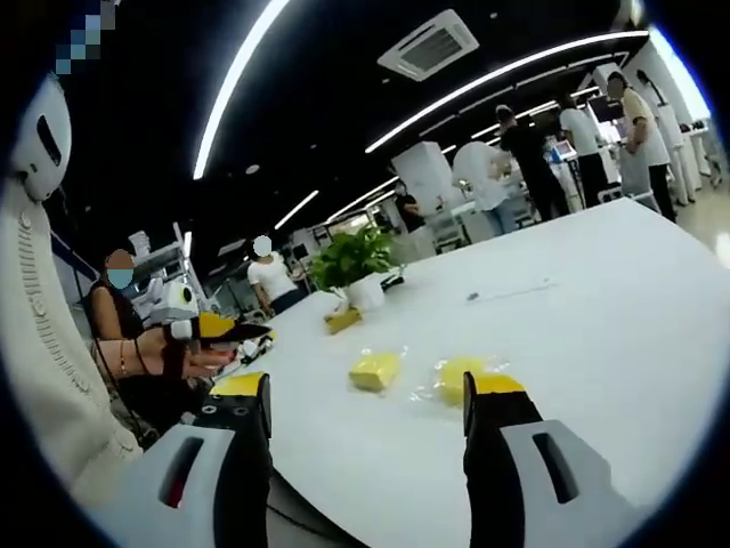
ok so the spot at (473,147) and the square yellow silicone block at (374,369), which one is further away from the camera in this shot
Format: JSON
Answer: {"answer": "spot at (473,147)"}
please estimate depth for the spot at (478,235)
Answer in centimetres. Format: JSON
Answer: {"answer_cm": 307.7}
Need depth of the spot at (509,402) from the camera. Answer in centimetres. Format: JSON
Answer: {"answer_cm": 6.7}
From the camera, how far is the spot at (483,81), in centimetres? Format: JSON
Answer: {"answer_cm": 273.8}
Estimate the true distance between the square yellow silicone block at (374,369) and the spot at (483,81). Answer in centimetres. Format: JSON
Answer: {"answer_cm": 447.7}
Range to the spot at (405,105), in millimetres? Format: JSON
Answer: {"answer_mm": 3204}
